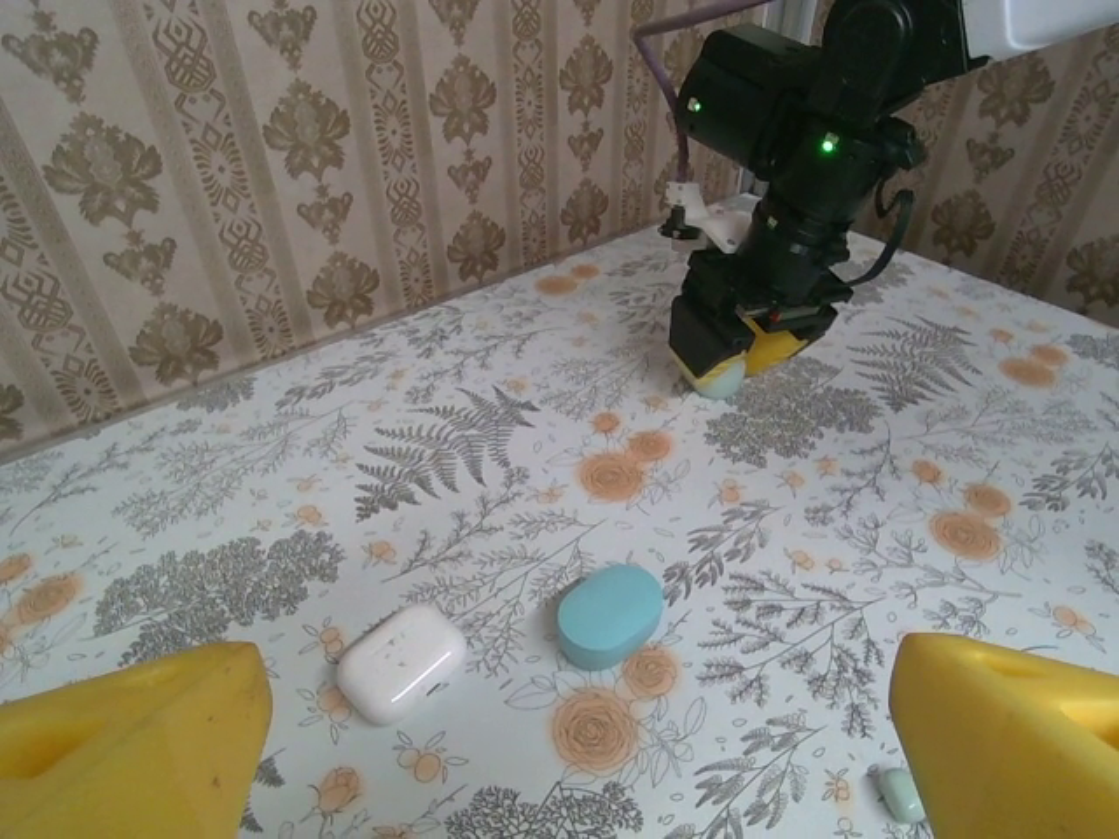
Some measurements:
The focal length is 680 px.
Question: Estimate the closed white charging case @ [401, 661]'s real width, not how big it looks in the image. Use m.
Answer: 0.058

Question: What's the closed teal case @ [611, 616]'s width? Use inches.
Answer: 2.4

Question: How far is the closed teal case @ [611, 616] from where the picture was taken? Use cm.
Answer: 34.2

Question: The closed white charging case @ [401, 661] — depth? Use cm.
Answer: 32.4

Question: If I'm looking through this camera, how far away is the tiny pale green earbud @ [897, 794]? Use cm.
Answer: 29.0

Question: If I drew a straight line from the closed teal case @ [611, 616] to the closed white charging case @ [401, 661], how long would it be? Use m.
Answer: 0.104

